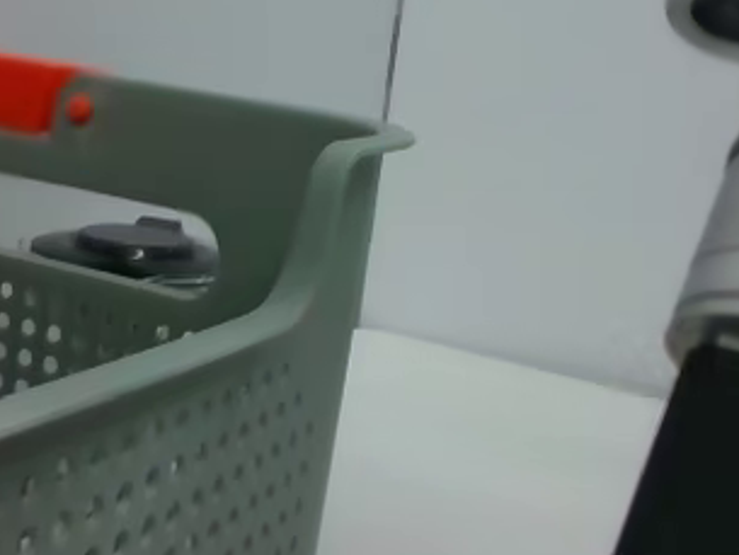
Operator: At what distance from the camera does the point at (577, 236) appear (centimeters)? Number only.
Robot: 90.8
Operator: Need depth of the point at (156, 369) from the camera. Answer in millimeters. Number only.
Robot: 276
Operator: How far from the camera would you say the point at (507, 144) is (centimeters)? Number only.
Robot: 91.3
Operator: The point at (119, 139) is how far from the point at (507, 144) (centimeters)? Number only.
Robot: 49.2
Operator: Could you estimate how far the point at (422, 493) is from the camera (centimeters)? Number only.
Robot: 68.7
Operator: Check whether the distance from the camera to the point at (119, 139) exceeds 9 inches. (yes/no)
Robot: Yes.
